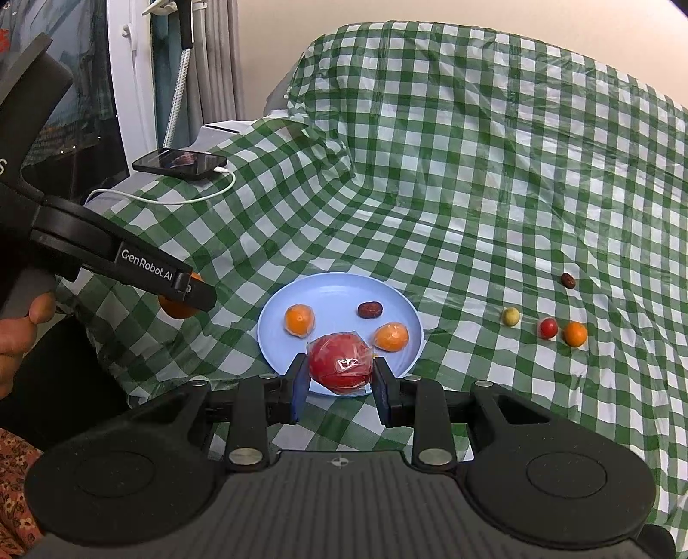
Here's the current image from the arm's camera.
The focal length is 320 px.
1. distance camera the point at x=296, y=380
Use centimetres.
about 11.2cm
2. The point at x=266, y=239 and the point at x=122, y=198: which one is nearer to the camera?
the point at x=122, y=198
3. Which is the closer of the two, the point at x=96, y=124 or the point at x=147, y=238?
the point at x=147, y=238
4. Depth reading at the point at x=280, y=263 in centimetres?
about 49.8cm
